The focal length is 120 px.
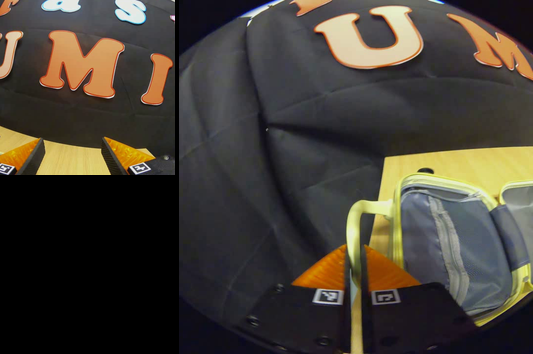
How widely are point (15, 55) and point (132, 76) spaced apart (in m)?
0.596

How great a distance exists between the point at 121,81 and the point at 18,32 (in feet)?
1.960

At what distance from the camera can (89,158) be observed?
1.809ft

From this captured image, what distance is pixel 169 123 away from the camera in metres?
0.619

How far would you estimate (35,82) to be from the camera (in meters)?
0.560

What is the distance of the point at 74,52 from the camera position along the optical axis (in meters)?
0.539

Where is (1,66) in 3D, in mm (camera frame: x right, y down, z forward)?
(-445, -136, 530)

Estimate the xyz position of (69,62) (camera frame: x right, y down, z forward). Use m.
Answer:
(-0.078, -0.130, 0.543)

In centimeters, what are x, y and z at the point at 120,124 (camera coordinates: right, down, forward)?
(17.5, 21.1, 60.2)

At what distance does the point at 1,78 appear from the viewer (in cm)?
54.5

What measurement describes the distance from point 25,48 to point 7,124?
0.515 metres

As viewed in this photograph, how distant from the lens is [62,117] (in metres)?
0.590

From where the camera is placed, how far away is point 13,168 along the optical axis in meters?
0.057

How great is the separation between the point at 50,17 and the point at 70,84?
0.410 metres

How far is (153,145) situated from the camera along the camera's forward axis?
0.638 m

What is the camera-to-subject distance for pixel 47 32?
1.742 feet

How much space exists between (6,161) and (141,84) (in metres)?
0.612

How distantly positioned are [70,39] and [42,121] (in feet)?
1.592

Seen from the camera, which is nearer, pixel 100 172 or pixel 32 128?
pixel 100 172
